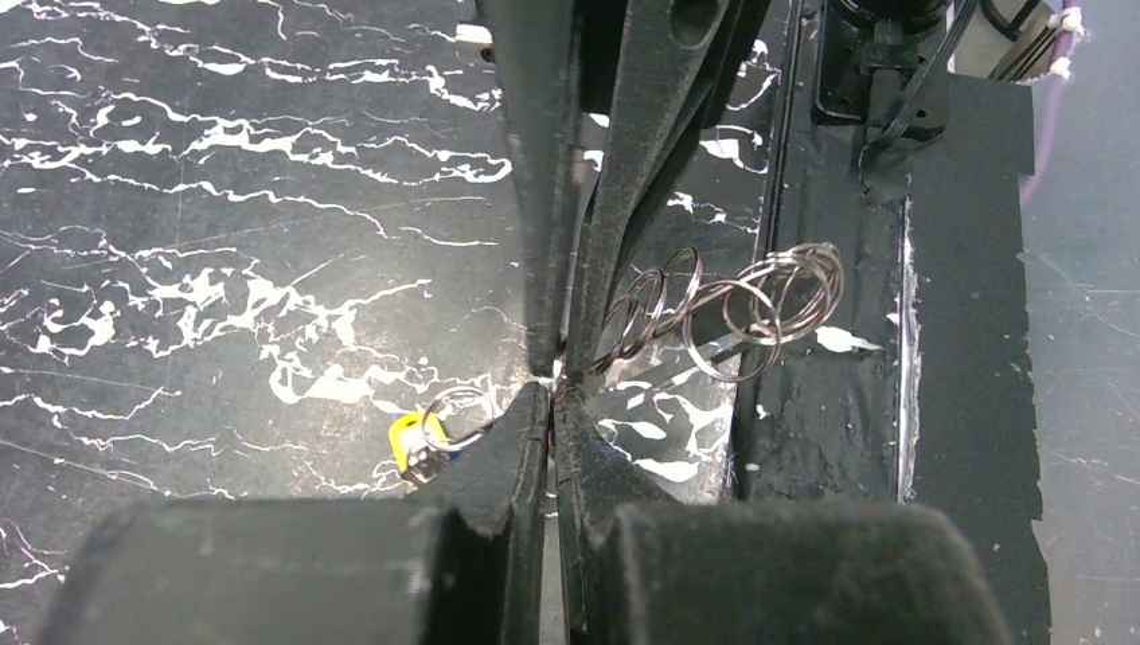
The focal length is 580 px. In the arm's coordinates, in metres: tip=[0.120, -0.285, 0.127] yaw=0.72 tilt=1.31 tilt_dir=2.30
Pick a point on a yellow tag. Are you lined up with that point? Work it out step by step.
Yellow tag: pixel (405, 433)
Going straight down, the gripper lands at: (564, 479)
Error right in the image ≈ -0.071 m
Error up in the image ≈ 0.019 m
Image right, in the arm's axes = (cos(yaw), sin(yaw)) = (cos(0.72), sin(0.72)) = (0.752, 0.659)
Image up, in the arm's axes = (-sin(yaw), cos(yaw)) = (-0.659, 0.752)
Move = error right × image right + error up × image up = -0.071 × (0.752, 0.659) + 0.019 × (-0.659, 0.752) = (-0.066, -0.033) m
New position = tip + move = (0.120, -0.285) + (-0.066, -0.033) = (0.054, -0.318) m
Length of the move = √((-0.066)² + (-0.033)²) = 0.074 m
Lined up (within 0.02 m)? 0.074 ≥ 0.02, so no
